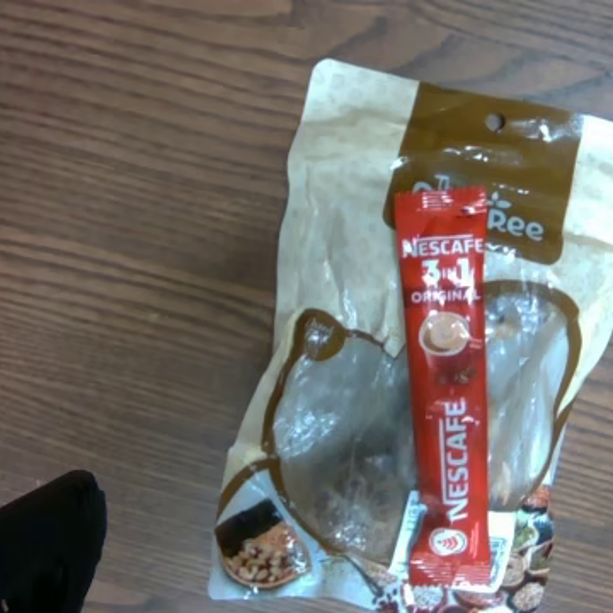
Q1. After swapping the positions of the snack pouch located at (578,176) and the red Nescafe stick located at (441,218) in an editor, which side of the red Nescafe stick located at (441,218) is the snack pouch located at (578,176) on, right or left?
A1. left

Q2. On a slide of this picture viewed from its reverse side, which way from the snack pouch located at (578,176) is the red Nescafe stick located at (441,218), right or left?
A2. right

